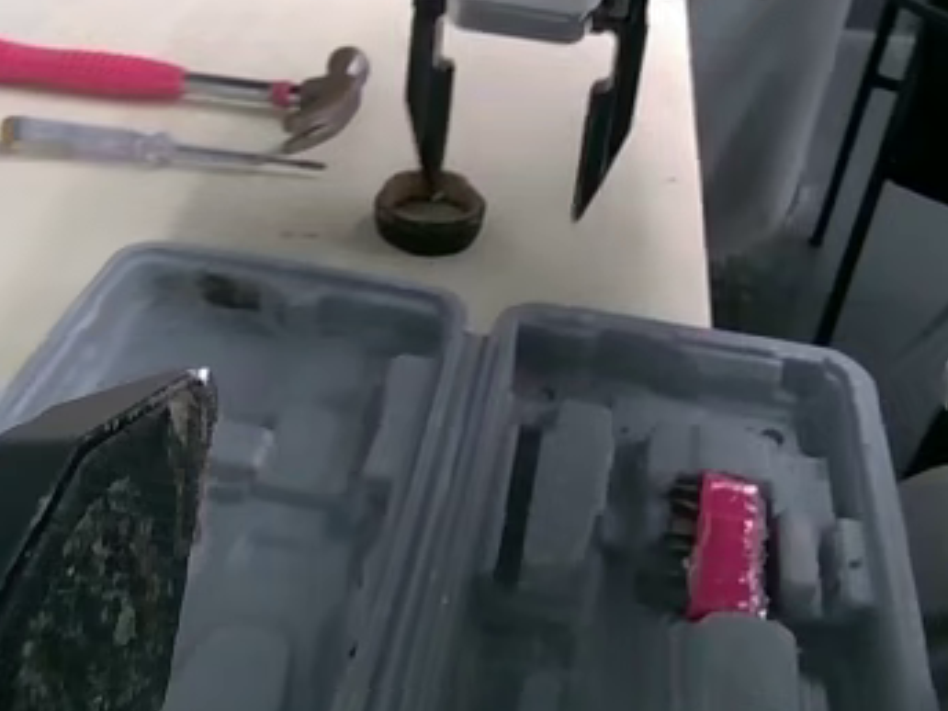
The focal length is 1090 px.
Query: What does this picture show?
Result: A gripper's dark jaws are near a brown ring-shaped object on a pale tabletop, with a hammer, a screwdriver and an open grey plastic case holding a pink item.
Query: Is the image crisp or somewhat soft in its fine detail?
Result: The image is somewhat soft and blurry in its fine detail.
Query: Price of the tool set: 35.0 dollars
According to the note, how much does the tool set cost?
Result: The tool set costs 35.0 dollars.
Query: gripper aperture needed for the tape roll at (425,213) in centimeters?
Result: About 4.1 cm
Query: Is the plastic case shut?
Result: No, the case is lying open.
